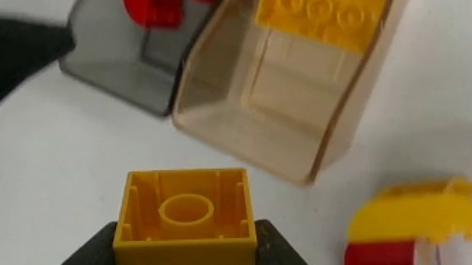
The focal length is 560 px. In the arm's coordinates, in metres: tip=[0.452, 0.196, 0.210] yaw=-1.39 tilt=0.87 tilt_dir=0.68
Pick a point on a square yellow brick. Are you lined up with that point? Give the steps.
Square yellow brick: pixel (184, 224)
Going straight down, the gripper lands at: (191, 232)
Gap right in the image ≈ 0.005 m
Gap up in the image ≈ 0.005 m
Image right, in the arm's axes = (cos(yaw), sin(yaw)) = (cos(-1.39), sin(-1.39)) = (0.180, -0.984)
Image up, in the arm's axes = (-sin(yaw), cos(yaw)) = (0.984, 0.180)
Move = gap right × image right + gap up × image up = 0.005 × (0.180, -0.984) + 0.005 × (0.984, 0.180) = (0.006, -0.004) m
New position = tip + move = (0.452, 0.196) + (0.006, -0.004) = (0.458, 0.192) m
Distance to move = √(0.006² + (-0.004)²) = 0.007 m
Lined up (within 0.02 m)? 0.007 < 0.02, so yes
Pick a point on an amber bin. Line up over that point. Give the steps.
Amber bin: pixel (287, 106)
Going straight down, the gripper lands at: (191, 232)
Gap right in the image ≈ -0.046 m (measured parallel to the ground, though from here the point appears right of the landing spot)
Gap up in the image ≈ 0.024 m
Image right, in the arm's axes = (cos(yaw), sin(yaw)) = (cos(-1.39), sin(-1.39)) = (0.180, -0.984)
Image up, in the arm's axes = (-sin(yaw), cos(yaw)) = (0.984, 0.180)
Move = gap right × image right + gap up × image up = -0.046 × (0.180, -0.984) + 0.024 × (0.984, 0.180) = (0.015, 0.050) m
New position = tip + move = (0.452, 0.196) + (0.015, 0.050) = (0.467, 0.246) m
Distance to move = √(0.015² + 0.050²) = 0.052 m
Lined up before the move (within 0.02 m)? 0.052 ≥ 0.02, so no
